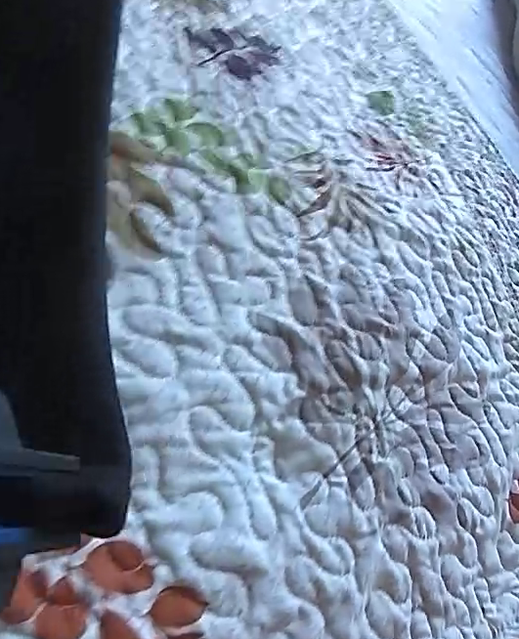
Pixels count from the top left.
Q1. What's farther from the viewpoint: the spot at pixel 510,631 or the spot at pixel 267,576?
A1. the spot at pixel 510,631

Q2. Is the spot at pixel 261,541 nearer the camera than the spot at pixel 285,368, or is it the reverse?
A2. the spot at pixel 261,541

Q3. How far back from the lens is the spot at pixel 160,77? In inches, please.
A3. about 13.0 in

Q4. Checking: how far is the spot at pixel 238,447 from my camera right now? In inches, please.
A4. about 9.3 in

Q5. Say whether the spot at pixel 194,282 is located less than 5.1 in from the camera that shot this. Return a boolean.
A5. false

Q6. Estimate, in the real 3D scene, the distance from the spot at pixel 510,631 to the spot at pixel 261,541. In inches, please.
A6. about 6.8 in

